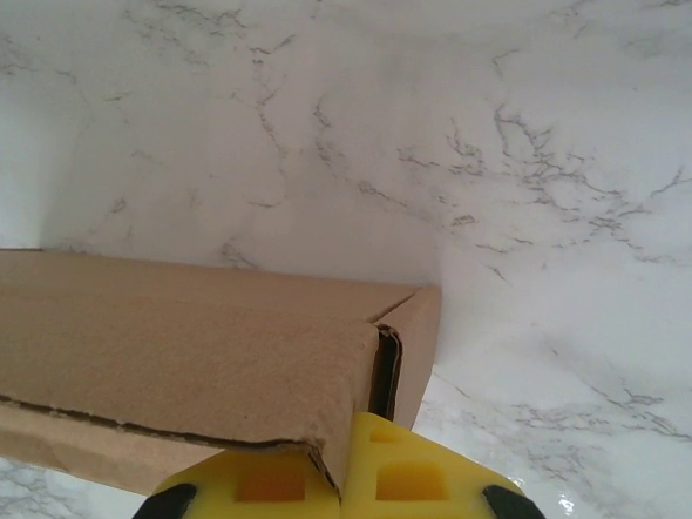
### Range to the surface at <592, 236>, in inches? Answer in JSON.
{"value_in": 9.5}

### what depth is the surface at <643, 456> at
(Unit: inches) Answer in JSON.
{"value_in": 9.5}

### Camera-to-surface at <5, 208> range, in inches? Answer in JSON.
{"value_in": 13.0}

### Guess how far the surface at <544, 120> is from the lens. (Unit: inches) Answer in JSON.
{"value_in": 9.6}

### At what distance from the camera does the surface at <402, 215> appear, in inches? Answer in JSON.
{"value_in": 10.4}

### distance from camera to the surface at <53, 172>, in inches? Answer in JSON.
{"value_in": 12.6}

